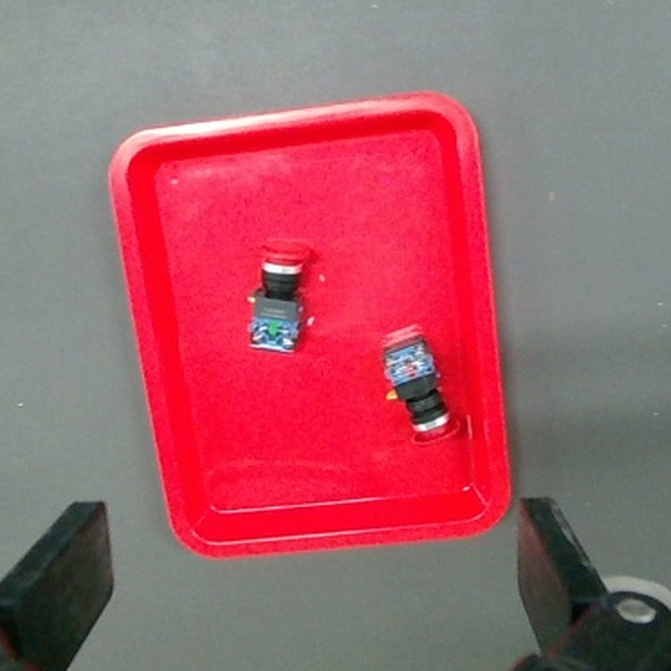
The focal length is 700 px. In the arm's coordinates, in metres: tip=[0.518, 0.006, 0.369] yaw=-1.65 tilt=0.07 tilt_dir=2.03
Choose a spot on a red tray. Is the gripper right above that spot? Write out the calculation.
Red tray: pixel (289, 453)
Where the gripper would land: (377, 302)
Gap right in the picture ≈ -0.073 m
Gap up in the picture ≈ -0.122 m
Picture right, in the arm's axes = (cos(yaw), sin(yaw)) = (cos(-1.65), sin(-1.65)) = (-0.079, -0.997)
Picture up, in the arm's axes = (-sin(yaw), cos(yaw)) = (0.997, -0.079)
Move = gap right * picture right + gap up * picture up = -0.073 * (-0.079, -0.997) + (-0.122) * (0.997, -0.079) = (-0.116, 0.082) m
New position = tip + move = (0.518, 0.006) + (-0.116, 0.082) = (0.402, 0.088) m
Distance to move = sqrt((-0.116)^2 + 0.082^2) = 0.142 m
Lined up (within 0.02 m)? 0.142 >= 0.02, so no
